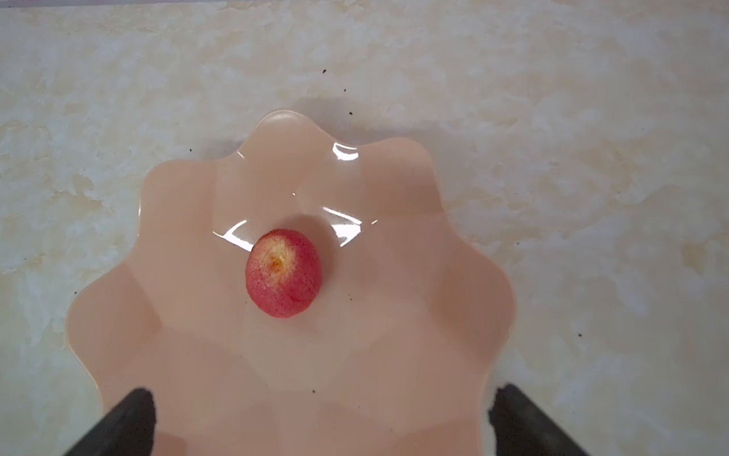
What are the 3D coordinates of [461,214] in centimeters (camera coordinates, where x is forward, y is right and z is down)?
(30.1, 7.1, -1.1)

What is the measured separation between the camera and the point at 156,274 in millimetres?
254

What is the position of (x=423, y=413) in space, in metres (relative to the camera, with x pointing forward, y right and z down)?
(0.224, 0.030, 0.093)

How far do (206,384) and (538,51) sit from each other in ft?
1.209

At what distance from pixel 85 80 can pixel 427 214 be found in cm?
38.2

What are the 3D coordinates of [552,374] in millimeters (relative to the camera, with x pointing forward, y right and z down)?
(264, 115, 83)

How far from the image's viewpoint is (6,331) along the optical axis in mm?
282

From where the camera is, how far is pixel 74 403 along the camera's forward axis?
264 mm

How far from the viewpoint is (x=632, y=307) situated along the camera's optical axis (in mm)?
277

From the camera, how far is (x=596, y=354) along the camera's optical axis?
0.268 meters

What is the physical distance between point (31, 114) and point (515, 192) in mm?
472

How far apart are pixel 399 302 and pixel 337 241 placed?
5.9cm

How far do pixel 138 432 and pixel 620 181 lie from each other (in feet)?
1.096

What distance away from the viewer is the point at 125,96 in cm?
35.7

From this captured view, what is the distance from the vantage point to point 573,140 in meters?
0.319

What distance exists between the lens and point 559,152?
31.6 centimetres

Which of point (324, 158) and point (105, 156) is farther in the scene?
point (105, 156)

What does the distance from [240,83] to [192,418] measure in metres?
0.269

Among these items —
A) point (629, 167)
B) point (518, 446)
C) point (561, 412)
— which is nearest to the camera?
point (518, 446)

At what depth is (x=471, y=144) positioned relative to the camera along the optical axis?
1.056ft

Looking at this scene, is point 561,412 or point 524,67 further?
point 524,67

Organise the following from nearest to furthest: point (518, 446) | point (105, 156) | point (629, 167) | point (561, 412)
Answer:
point (518, 446) → point (561, 412) → point (629, 167) → point (105, 156)
